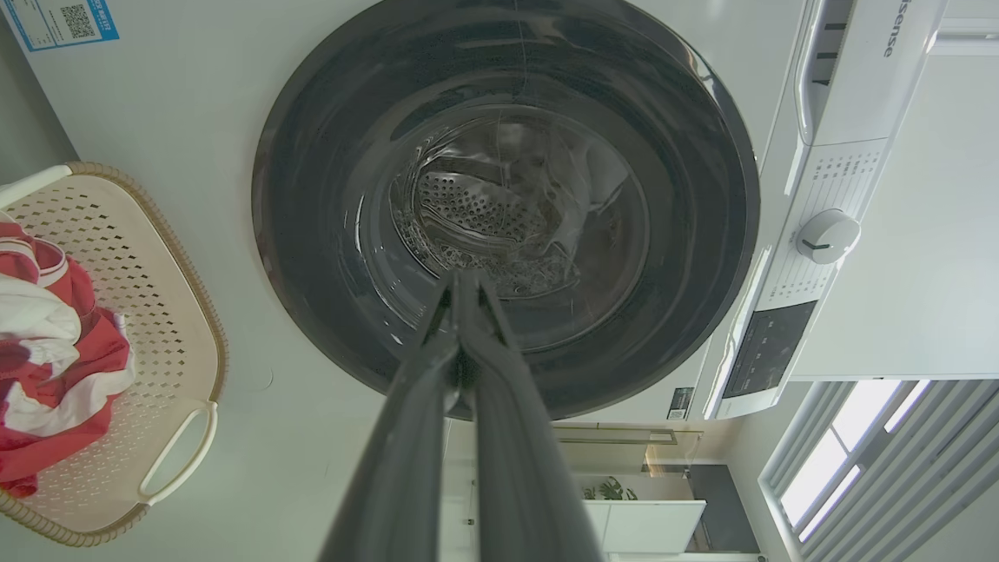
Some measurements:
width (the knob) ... 4.7 cm
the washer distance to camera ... 38.2 cm
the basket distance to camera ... 43.1 cm
